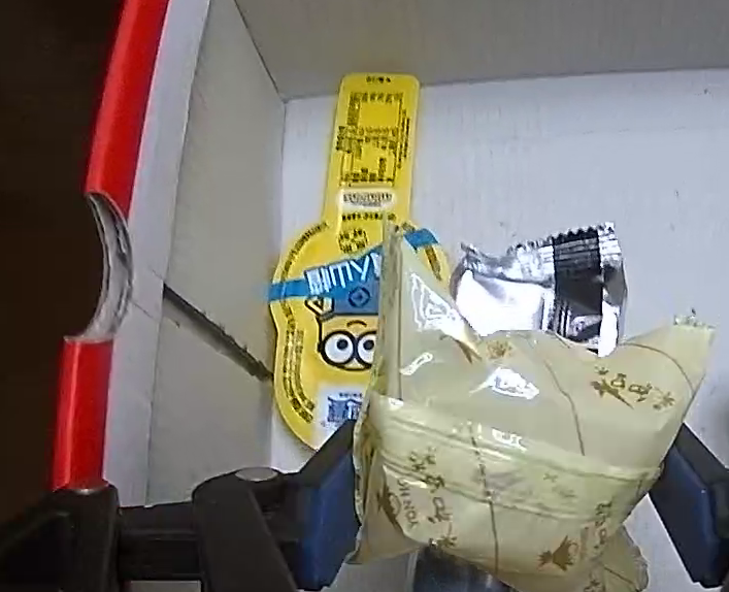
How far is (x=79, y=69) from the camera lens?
1.27 meters

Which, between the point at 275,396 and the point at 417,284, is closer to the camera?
the point at 417,284

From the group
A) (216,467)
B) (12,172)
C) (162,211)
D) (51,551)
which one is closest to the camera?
(51,551)

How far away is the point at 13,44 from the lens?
1335mm

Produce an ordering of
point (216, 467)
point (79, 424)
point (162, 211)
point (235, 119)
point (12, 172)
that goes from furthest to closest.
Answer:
point (12, 172) > point (235, 119) > point (216, 467) > point (162, 211) > point (79, 424)

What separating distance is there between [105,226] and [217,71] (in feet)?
0.24

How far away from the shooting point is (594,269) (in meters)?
0.21

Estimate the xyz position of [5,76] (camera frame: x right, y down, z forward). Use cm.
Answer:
(-69.6, -39.4, 130.9)

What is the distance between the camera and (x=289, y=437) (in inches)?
8.78

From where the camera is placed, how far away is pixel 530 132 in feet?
0.79

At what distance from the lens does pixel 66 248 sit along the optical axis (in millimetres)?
1149

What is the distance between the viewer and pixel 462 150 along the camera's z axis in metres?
0.24

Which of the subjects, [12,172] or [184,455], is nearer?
[184,455]

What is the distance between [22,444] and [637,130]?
1.06 m

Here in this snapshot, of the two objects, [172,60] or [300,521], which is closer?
[300,521]

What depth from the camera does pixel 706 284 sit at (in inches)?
8.47

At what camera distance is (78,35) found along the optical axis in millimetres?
1302

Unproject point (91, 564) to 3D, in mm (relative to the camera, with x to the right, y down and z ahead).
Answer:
(-33, 31, 83)

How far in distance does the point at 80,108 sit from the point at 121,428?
1.24 meters

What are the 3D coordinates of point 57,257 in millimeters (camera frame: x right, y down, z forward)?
(-488, -54, 1148)

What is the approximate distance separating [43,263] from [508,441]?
1.16 m

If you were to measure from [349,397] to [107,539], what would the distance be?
129mm

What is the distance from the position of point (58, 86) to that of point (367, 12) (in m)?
1.22
